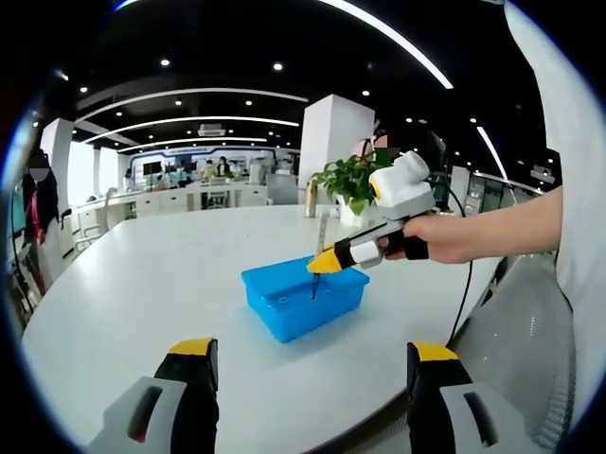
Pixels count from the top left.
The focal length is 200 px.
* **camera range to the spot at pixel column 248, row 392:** 16 centimetres.
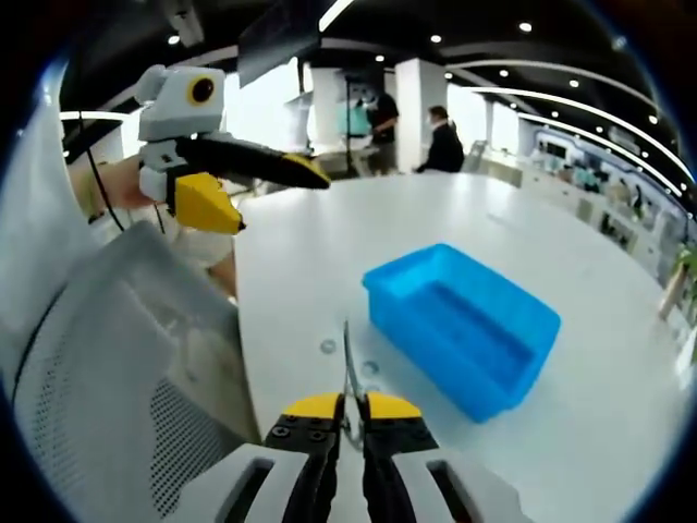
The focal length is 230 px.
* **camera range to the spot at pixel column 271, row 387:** 18 centimetres.
